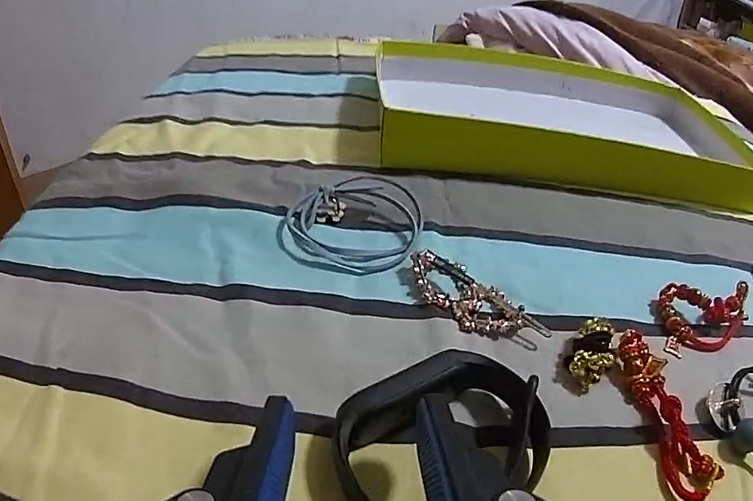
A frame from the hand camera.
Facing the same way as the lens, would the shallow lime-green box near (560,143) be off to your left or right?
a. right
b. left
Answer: a
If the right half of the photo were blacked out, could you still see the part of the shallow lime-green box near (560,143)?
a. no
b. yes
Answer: a
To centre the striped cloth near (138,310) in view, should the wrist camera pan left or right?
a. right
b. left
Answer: b
